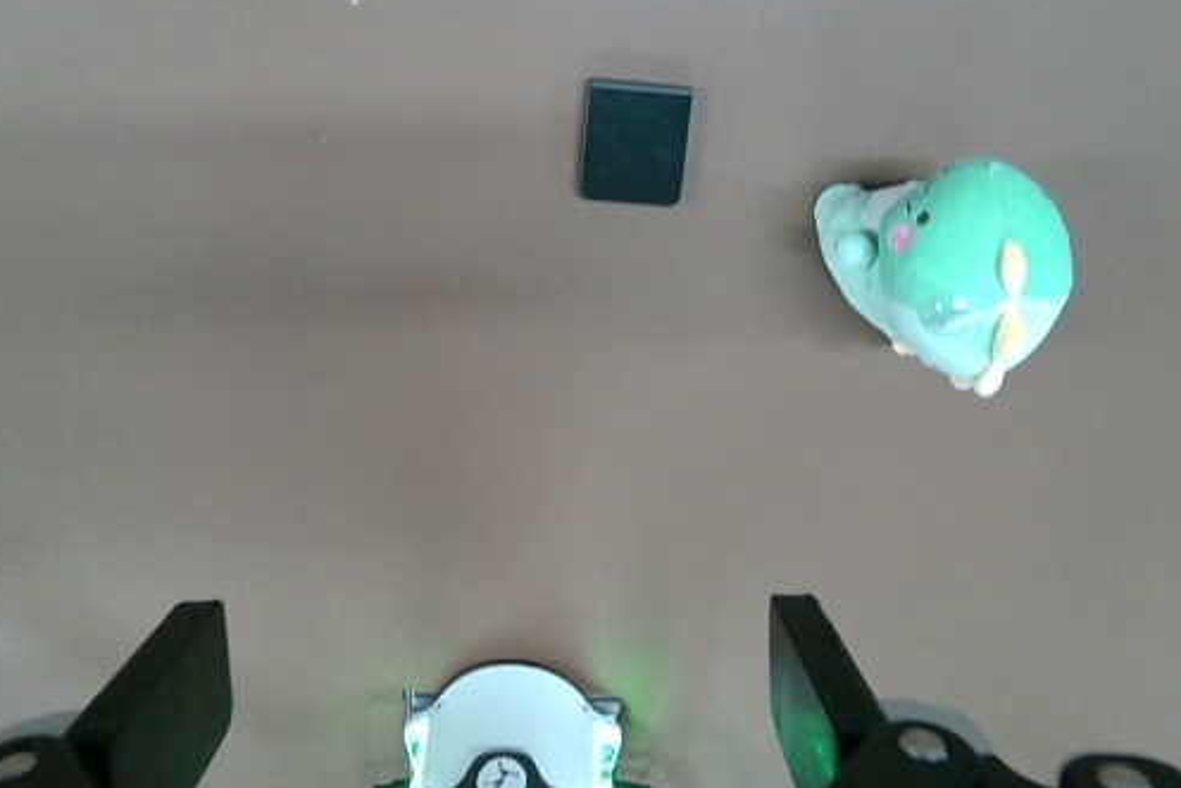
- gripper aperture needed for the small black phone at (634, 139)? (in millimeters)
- 72 millimeters wide.
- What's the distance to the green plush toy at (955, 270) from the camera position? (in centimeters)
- 49.6 centimeters or so.
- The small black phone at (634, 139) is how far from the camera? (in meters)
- 0.636 meters from the camera.
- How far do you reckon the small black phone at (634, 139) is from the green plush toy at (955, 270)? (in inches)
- Estimated: 9.2 inches.
